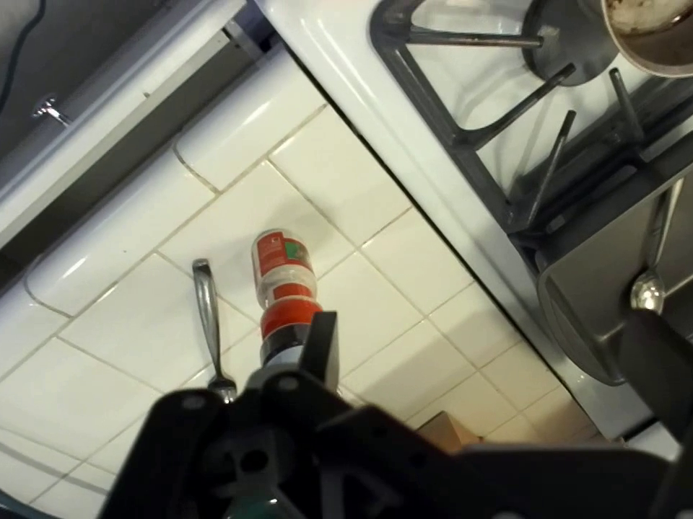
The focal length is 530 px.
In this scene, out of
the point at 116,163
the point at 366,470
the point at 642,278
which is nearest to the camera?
the point at 366,470

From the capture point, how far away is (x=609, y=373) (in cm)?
52.3

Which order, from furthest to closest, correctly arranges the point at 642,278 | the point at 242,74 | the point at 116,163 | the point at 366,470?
the point at 642,278, the point at 116,163, the point at 242,74, the point at 366,470

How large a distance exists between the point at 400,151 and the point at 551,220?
0.159 metres

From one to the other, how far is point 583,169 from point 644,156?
2.18 inches

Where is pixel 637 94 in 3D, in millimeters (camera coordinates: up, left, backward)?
(142, -251, -440)

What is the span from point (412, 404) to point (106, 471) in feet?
1.015

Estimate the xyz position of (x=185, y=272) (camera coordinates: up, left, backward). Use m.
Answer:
(-0.011, 0.126, -0.425)

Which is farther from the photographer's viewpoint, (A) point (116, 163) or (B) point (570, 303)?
(B) point (570, 303)

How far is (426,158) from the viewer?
0.416m

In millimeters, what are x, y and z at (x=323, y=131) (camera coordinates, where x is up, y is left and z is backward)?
(92, 16, -384)

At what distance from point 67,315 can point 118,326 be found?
0.037m

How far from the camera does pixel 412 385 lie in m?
0.551

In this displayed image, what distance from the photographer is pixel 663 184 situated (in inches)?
16.02

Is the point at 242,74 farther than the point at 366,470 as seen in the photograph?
Yes

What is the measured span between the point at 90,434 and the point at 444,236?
36.8cm

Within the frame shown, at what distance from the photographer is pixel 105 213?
39.2 cm

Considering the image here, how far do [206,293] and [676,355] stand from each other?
0.365 metres

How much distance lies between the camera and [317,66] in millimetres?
358

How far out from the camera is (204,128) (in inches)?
14.66

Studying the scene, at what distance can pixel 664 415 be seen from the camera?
12.9 centimetres

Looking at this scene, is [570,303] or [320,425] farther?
[570,303]

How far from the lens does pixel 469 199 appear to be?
44.7 centimetres
